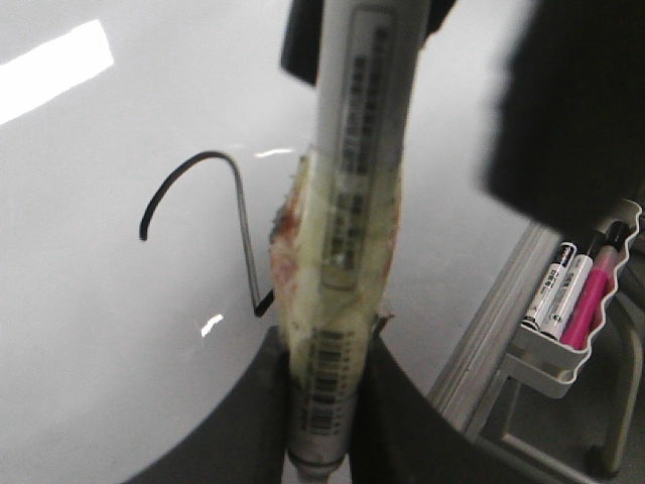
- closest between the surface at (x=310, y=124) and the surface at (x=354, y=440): the surface at (x=354, y=440)
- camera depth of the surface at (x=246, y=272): 170 millimeters
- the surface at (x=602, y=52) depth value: 78 millimeters
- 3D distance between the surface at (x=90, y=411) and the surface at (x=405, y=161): 160 millimeters
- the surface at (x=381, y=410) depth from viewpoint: 79 millimeters
